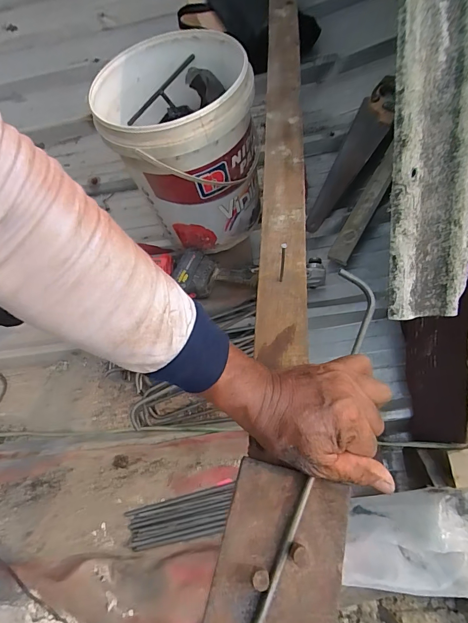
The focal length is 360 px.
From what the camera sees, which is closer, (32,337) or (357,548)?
(357,548)

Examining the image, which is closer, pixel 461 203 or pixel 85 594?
pixel 461 203

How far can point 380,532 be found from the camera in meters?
0.67

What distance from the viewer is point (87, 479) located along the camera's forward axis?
824mm

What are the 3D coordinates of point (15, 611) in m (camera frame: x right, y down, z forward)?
(-0.407, 0.561, 0.677)

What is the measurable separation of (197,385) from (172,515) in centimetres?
61.2

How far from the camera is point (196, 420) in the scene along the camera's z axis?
2.718 feet

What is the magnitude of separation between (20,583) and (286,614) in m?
0.68

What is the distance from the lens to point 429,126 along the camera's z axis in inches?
17.89

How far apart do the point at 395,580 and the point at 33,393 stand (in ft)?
2.91

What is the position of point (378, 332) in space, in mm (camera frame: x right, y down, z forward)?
(333, 49, 837)

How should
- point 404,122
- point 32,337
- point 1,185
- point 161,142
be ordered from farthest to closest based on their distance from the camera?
point 32,337 > point 161,142 > point 404,122 > point 1,185

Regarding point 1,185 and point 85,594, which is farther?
point 85,594

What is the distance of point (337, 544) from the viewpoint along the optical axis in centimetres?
30.1

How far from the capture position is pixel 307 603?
283mm

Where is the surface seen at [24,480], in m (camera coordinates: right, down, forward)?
(-0.490, 0.394, 0.846)

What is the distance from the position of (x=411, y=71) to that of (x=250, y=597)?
0.56m

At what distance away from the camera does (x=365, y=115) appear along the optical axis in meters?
1.01

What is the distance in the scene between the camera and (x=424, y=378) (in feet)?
2.21

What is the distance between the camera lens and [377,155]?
0.94 meters

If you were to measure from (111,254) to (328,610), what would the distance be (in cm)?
31.2

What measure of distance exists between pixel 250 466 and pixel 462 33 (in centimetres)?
54.7

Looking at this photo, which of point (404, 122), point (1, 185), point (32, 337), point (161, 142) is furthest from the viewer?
point (32, 337)
